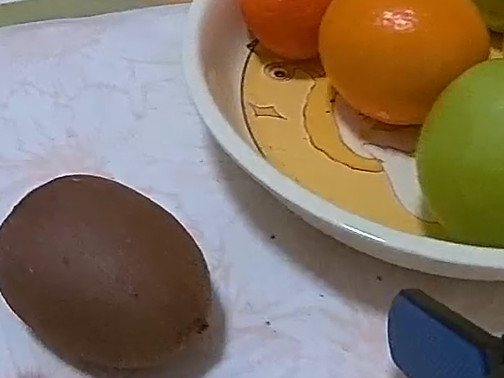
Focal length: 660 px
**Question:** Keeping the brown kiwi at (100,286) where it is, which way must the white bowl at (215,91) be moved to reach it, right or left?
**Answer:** left

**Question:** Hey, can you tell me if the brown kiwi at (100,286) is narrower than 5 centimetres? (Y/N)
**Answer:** N

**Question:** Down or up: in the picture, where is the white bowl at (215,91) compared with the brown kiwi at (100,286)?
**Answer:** up

